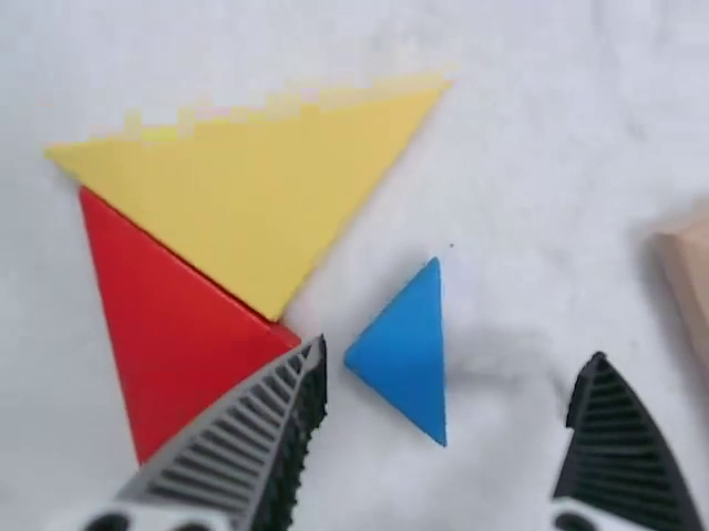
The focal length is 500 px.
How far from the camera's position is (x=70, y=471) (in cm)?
14.1

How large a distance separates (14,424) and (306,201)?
10.5 cm

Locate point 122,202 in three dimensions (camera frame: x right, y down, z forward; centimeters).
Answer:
(-5.3, -1.5, 11.5)

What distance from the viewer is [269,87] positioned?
4.70 inches

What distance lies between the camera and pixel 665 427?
12.9 cm

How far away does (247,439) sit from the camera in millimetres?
90

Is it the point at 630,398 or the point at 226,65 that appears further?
the point at 226,65

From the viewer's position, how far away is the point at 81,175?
11.4cm

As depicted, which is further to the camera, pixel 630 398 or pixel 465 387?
pixel 465 387

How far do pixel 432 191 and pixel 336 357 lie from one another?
4.9 cm

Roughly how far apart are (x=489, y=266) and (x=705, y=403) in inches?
2.60

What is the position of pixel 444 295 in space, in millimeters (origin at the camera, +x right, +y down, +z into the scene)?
(23, 7, 126)

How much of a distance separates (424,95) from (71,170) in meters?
0.082

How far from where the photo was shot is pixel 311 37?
0.117m

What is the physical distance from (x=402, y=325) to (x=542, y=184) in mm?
48

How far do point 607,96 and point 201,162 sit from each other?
0.310 ft

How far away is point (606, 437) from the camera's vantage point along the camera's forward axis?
0.092m

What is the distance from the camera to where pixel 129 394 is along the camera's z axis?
12.4cm

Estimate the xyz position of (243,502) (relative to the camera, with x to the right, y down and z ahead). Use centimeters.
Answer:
(-1.7, 3.7, 7.9)

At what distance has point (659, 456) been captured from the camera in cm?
8.6
